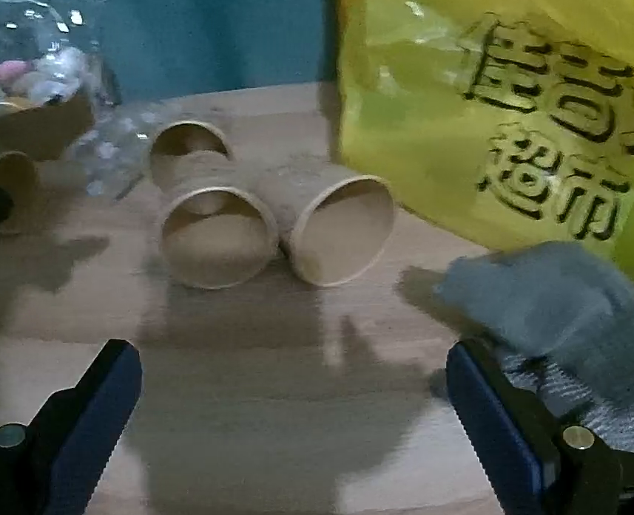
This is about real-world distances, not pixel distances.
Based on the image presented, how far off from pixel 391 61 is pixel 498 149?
9.5 cm

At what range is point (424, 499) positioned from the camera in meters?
0.188

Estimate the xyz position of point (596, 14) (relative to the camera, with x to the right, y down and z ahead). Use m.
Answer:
(0.143, -0.118, 0.173)

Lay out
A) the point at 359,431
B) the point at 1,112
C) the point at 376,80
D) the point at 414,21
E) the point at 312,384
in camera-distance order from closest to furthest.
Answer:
the point at 359,431, the point at 312,384, the point at 414,21, the point at 376,80, the point at 1,112

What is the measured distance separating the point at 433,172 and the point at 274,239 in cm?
11.8

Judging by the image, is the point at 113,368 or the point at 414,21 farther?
the point at 414,21

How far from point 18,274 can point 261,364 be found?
0.221 m

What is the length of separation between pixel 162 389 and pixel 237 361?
46mm

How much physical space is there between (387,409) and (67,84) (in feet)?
1.459

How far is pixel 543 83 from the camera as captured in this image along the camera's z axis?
24.4 cm

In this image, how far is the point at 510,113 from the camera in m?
0.260

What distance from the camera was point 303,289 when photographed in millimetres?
285

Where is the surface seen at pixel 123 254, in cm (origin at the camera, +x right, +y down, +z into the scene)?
(-14.4, -0.1, 31.9)

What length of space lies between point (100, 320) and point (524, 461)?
273mm

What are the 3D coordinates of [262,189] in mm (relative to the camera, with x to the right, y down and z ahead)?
(-33, -41, 274)

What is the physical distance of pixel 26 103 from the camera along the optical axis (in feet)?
1.296

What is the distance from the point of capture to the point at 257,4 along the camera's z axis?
1.380ft

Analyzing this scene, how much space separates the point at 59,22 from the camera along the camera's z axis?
1.311 feet

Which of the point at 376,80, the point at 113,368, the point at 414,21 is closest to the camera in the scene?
the point at 113,368

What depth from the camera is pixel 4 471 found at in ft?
0.192

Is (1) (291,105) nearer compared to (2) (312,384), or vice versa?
(2) (312,384)

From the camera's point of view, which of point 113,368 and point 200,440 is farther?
point 200,440

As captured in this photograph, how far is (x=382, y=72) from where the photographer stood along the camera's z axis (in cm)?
30.1
